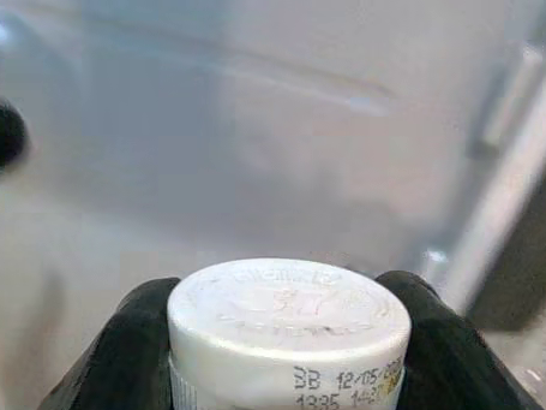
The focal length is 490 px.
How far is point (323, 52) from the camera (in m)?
0.177
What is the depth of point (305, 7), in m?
0.170
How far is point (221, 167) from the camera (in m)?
0.216
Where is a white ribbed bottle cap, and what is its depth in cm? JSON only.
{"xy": [289, 348], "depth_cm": 6.1}
